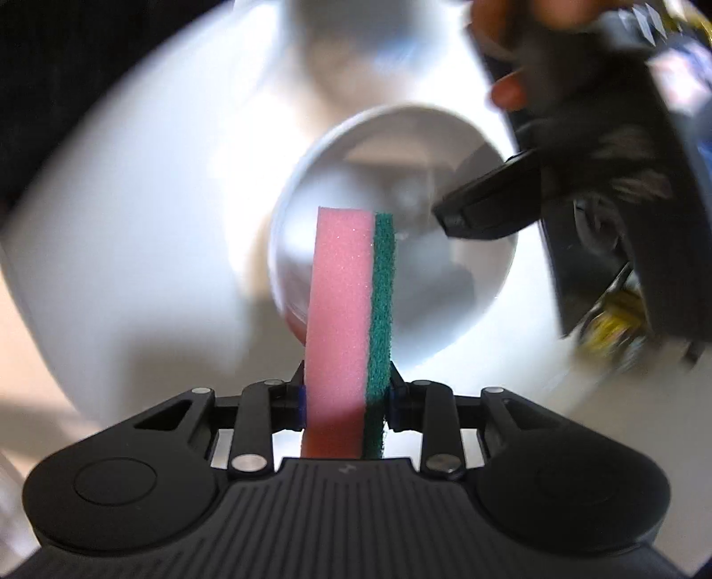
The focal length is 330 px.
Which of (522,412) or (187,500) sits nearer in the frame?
(187,500)

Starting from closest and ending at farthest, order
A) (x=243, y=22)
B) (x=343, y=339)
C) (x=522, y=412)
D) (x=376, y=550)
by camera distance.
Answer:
(x=376, y=550) < (x=522, y=412) < (x=343, y=339) < (x=243, y=22)

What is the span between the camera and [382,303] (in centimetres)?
11.0

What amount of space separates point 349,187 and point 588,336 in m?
0.520

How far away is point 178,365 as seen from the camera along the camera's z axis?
0.271 meters

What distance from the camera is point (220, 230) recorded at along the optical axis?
0.782 ft

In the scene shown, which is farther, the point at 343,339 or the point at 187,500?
the point at 343,339

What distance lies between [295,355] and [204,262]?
12.1 centimetres

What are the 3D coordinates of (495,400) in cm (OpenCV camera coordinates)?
(4.1, 3.0, 8.0)

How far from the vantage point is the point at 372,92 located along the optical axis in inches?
9.00

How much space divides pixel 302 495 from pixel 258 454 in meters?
0.016

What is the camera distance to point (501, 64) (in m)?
0.242

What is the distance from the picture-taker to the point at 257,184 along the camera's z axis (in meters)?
0.234

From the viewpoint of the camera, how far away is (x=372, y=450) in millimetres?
103

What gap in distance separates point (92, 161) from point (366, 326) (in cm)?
24.0

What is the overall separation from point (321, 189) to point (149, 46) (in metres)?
0.183

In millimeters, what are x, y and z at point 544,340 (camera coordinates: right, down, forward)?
(299, 79, 431)

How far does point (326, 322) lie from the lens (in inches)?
4.27

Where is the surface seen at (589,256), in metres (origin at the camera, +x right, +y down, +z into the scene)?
(0.357, -0.047, 0.389)

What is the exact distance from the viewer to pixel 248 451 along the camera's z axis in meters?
0.061

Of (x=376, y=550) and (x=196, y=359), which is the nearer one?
(x=376, y=550)

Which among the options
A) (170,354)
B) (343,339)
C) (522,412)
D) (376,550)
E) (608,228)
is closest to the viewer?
(376,550)

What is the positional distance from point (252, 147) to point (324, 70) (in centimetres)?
8.1
